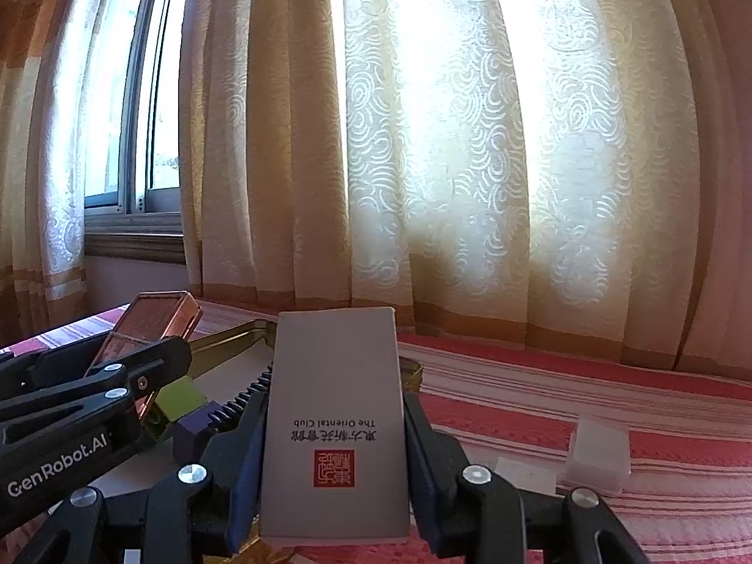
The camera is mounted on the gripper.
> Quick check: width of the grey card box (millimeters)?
About 40 mm across.
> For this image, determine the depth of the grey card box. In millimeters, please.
Roughly 102 mm.
